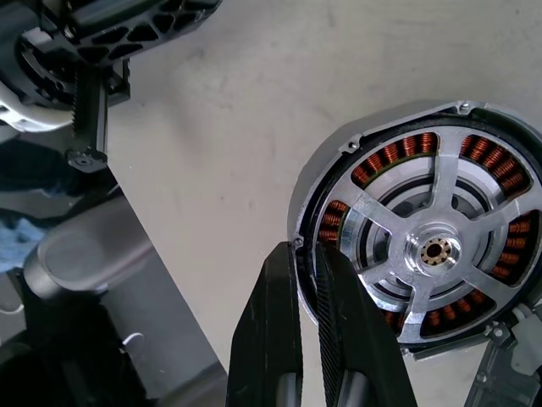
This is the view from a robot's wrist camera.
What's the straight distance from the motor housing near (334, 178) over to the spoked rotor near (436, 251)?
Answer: Estimated: 0.037 meters.
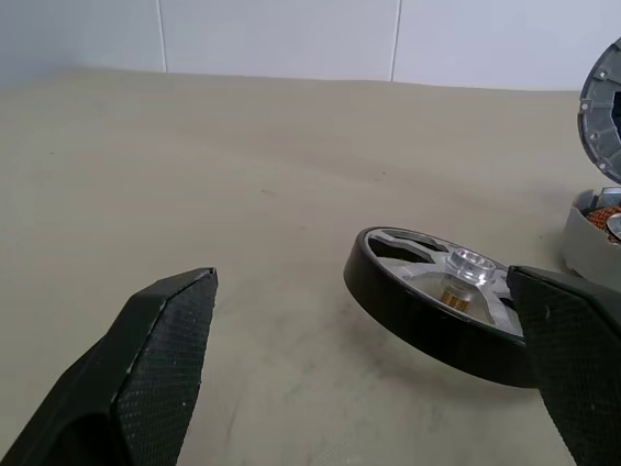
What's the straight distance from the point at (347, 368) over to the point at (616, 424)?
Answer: Estimated: 0.083 meters.
